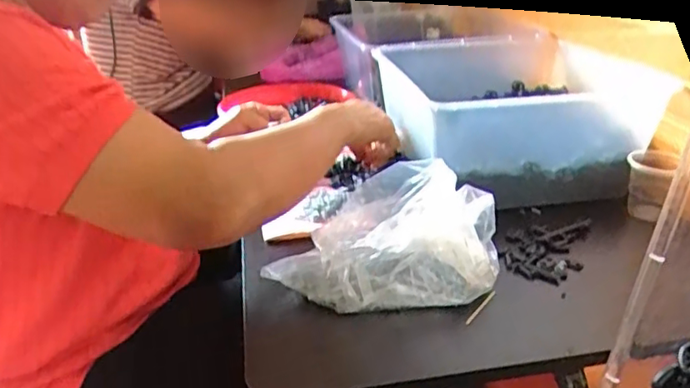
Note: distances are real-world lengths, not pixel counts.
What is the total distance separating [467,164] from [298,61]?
724mm

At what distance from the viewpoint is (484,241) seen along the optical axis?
1.905 feet

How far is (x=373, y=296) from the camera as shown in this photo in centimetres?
53.5

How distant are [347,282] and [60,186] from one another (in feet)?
0.92

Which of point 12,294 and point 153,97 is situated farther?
point 153,97

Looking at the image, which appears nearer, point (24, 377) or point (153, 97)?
point (24, 377)

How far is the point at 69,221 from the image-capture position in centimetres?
57.0

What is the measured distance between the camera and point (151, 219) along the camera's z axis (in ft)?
1.95

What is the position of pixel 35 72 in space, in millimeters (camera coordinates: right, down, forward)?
(-278, -109, 529)

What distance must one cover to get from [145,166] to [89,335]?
24.8cm

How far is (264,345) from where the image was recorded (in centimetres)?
54.2

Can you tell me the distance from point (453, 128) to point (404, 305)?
0.663 ft

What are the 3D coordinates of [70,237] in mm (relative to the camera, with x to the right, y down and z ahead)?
(-269, 43, 577)

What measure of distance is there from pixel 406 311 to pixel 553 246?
187 mm

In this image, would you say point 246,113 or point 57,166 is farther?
point 246,113

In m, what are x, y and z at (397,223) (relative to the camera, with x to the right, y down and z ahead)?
(0.045, 0.026, 0.515)

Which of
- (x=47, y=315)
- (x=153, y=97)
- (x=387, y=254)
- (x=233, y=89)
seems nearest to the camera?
(x=387, y=254)

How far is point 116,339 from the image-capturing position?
69.4 centimetres

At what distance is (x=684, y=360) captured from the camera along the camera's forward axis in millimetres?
352

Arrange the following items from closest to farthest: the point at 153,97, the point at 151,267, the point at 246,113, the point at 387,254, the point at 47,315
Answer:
1. the point at 387,254
2. the point at 47,315
3. the point at 151,267
4. the point at 246,113
5. the point at 153,97

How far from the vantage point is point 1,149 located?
0.54 m

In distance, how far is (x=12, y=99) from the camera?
1.751 ft

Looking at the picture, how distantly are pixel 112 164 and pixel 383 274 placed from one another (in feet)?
0.84
